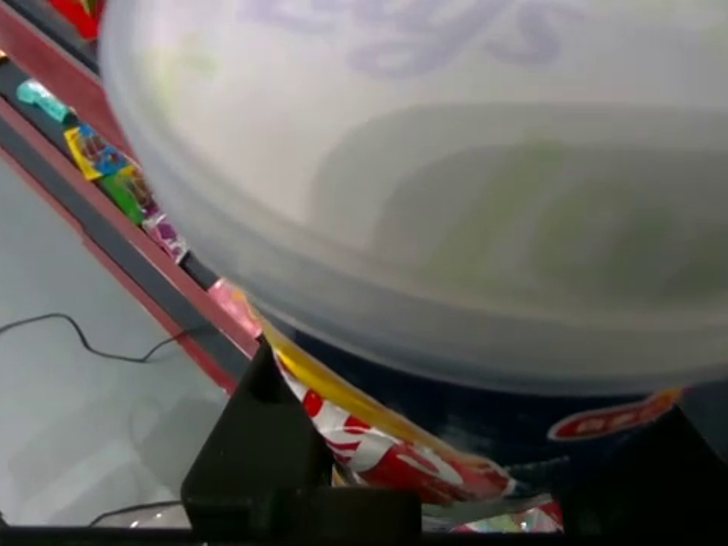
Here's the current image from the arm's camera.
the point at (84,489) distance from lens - 111cm
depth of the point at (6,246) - 140cm
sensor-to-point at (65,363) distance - 124cm
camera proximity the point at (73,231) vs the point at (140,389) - The point at (140,389)
